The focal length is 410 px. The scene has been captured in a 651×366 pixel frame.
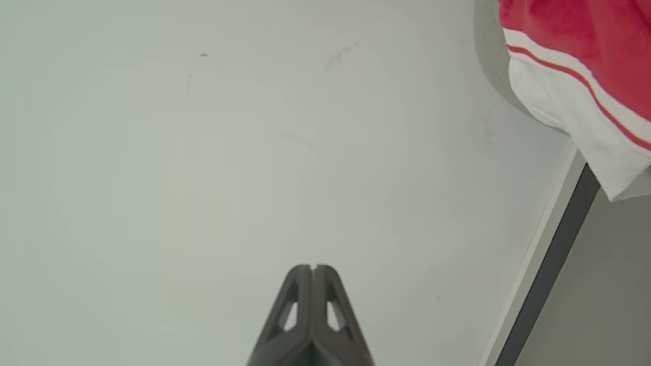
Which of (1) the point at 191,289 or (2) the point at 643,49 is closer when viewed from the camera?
(2) the point at 643,49

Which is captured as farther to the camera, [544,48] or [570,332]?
[570,332]

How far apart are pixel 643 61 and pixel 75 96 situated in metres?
0.575

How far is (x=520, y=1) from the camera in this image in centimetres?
27.4

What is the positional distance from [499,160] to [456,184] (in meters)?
0.067

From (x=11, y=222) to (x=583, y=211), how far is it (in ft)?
2.813

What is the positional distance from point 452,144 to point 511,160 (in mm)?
93

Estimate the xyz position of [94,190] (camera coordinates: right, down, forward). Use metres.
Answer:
(-0.328, 0.011, 0.567)

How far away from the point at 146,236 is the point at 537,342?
70.1 centimetres

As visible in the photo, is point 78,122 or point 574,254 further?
point 574,254

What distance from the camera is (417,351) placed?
0.698 metres

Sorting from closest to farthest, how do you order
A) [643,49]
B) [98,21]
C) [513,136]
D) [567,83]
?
[643,49]
[567,83]
[98,21]
[513,136]

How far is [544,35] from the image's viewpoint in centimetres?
25.0

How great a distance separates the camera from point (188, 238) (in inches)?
23.71

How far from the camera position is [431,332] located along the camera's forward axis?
689mm

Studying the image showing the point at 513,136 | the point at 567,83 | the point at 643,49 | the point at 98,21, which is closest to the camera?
the point at 643,49

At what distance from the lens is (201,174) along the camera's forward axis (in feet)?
1.884

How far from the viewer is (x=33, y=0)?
19.33 inches

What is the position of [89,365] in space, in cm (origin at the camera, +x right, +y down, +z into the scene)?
(-42.0, 31.8, 65.5)

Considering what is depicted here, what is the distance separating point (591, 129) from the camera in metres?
0.225

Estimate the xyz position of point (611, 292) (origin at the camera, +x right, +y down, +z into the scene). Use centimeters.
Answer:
(42.4, 16.0, 58.3)

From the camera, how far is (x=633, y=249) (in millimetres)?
566

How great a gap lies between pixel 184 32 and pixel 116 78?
0.105 m
